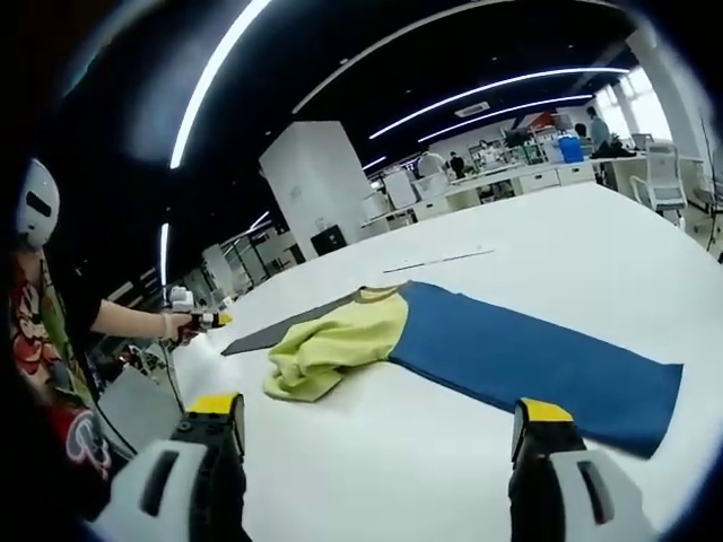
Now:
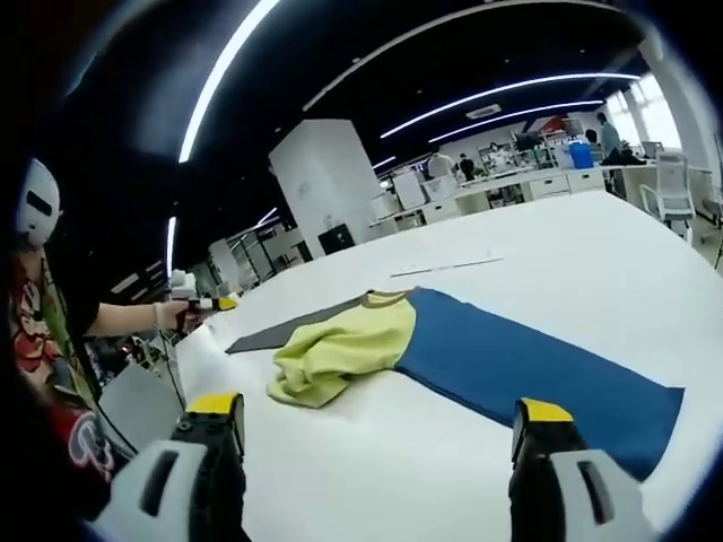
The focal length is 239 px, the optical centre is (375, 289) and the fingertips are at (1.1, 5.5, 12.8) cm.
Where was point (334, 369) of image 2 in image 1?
[328, 361]
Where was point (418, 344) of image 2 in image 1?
[411, 336]
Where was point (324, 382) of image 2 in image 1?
[319, 375]
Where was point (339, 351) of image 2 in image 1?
[333, 345]
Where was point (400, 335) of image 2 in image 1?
[392, 328]
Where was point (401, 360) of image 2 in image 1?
[394, 351]
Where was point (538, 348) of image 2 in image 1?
[532, 334]
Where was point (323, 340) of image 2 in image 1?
[317, 335]
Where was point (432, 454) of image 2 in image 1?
[429, 443]
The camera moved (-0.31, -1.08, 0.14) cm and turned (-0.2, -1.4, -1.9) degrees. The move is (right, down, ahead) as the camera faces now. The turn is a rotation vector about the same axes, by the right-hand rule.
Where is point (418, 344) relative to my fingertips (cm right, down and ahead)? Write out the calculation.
Match in image 1: (411, 336)
Lens distortion: small
Corrected for the turn = (411, 336) rotated by (0.2, 1.4, 1.9) degrees = (415, 337)
Shift in y = 337 − 344 = -7 px, too small to triangulate
Estimated depth ≈ 28.7 cm
Right of the camera ≈ 5.3 cm
Down from the camera ≈ 6.9 cm
From the fingertips = (right, down, depth) − fingertips = (5.3, 6.9, 28.7) − (1.1, 5.5, 12.8) = (4.2, 1.4, 15.9) cm
Between the fingers? no
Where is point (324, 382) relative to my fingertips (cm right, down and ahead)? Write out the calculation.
Match in image 1: (319, 375)
Lens distortion: small
Corrected for the turn = (319, 375) rotated by (0.2, 1.4, 1.9) degrees = (322, 372)
Shift in y = 372 − 382 = -10 px
Pixels from centre = 372 − 289 = 83 px
Depth = (focal length × move down − pixels from centre × move ahead) ÷ shift = (239 × (-1.08) − 83 × 0.14) ÷ (-10) = (-258.12 − 11.62) ÷ (-10) = -269.74 ÷ (-10) = 27.0 cm
Right of the camera ≈ -6.2 cm
Down from the camera ≈ 11.3 cm
From the fingertips = (right, down, depth) − fingertips = (-6.2, 11.3, 27.0) − (1.1, 5.5, 12.8) = (-7.3, 5.8, 14.2) cm
Between the fingers? no
